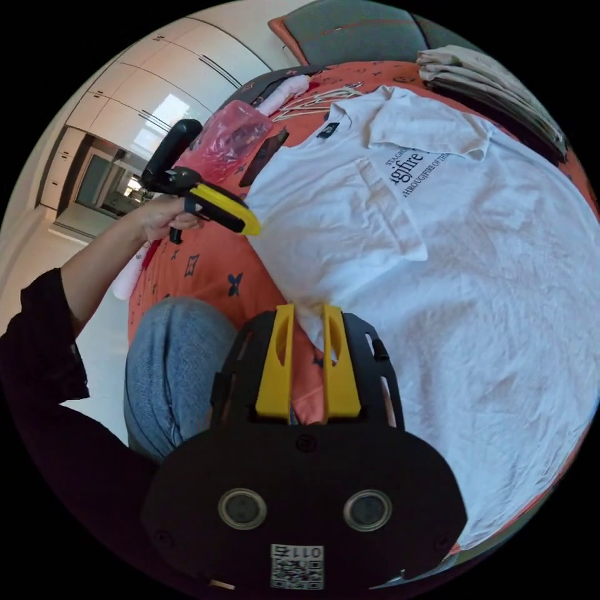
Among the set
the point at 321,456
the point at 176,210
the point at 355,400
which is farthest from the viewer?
the point at 176,210

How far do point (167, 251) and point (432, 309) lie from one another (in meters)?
0.78

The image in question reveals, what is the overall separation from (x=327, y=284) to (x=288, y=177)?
8.49 inches

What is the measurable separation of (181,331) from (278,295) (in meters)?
0.12

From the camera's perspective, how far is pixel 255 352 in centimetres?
8.1

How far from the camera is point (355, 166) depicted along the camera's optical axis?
0.20m

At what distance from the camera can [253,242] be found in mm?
250

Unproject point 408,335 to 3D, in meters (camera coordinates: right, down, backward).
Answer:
(0.099, 0.027, -0.142)

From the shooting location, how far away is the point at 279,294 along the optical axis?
224mm

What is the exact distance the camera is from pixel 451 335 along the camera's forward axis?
4.82 inches

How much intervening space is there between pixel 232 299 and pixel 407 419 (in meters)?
0.28

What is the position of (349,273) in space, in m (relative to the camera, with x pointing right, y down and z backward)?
(0.048, -0.031, -0.166)

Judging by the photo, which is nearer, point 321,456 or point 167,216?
point 321,456

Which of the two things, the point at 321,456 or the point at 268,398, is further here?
the point at 268,398

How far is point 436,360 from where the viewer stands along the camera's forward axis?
0.409ft

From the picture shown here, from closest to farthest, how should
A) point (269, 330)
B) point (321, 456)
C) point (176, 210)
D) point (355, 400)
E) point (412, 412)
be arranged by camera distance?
point (321, 456) → point (355, 400) → point (269, 330) → point (412, 412) → point (176, 210)

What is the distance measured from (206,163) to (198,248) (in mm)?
281

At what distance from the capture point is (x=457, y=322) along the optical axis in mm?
121

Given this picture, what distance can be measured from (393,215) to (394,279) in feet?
0.24

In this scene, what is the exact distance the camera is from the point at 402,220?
0.509 feet

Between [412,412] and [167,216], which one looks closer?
[412,412]

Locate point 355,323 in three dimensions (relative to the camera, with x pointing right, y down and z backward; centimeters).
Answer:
(3.2, 1.1, -9.9)

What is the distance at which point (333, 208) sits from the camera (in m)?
0.19
